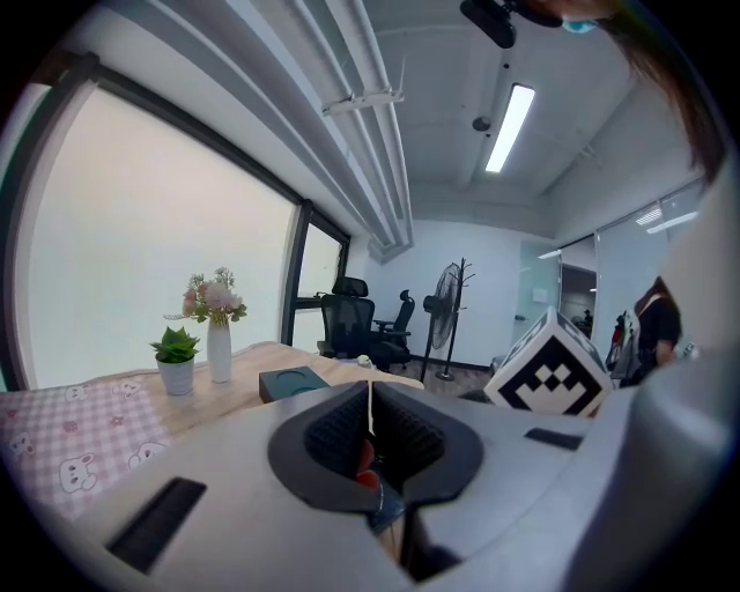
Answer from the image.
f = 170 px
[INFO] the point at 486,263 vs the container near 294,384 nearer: The container near 294,384.
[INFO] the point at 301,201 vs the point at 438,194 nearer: The point at 301,201.
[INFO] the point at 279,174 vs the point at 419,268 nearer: The point at 279,174.
